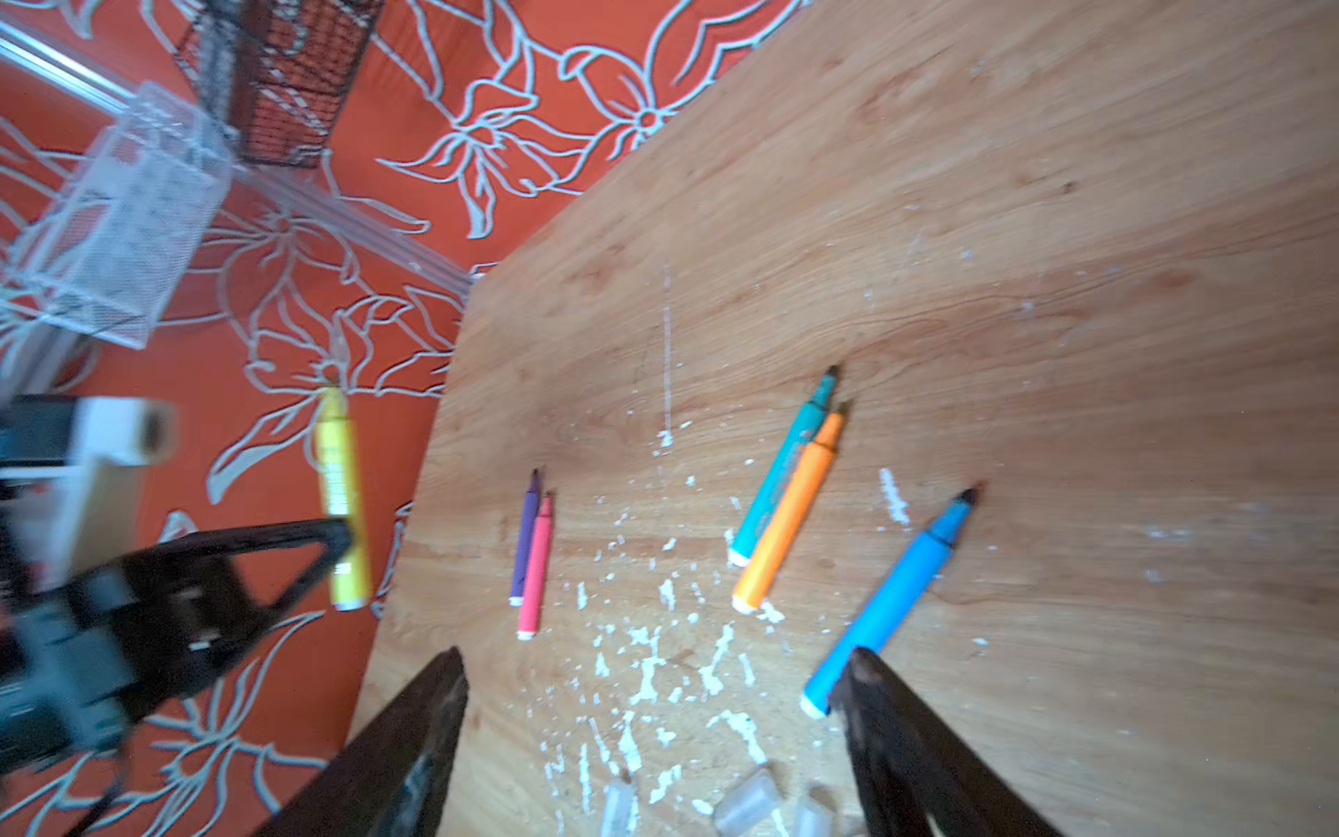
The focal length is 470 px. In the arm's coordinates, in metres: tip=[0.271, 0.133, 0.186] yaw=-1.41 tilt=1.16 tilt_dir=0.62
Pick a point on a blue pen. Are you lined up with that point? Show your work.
Blue pen: at (892, 601)
Spot straight below the gripper: (933, 672)
Offset right in the picture ≈ -0.007 m
Offset up in the picture ≈ 0.026 m
Picture right, in the arm's axes = (cos(yaw), sin(yaw)) = (cos(-1.41), sin(-1.41)) = (0.160, -0.987)
Picture up, in the arm's axes = (-sin(yaw), cos(yaw)) = (0.987, 0.160)
Move = offset right × picture right + offset up × picture up = -0.007 × (0.160, -0.987) + 0.026 × (0.987, 0.160) = (0.025, 0.011) m
Goal = tip + move = (0.271, 0.133) + (0.025, 0.011) = (0.296, 0.144) m
Length of the move = √(0.025² + 0.011²) = 0.027 m
Lined up (within 0.02 m)? 0.027 ≥ 0.02, so no
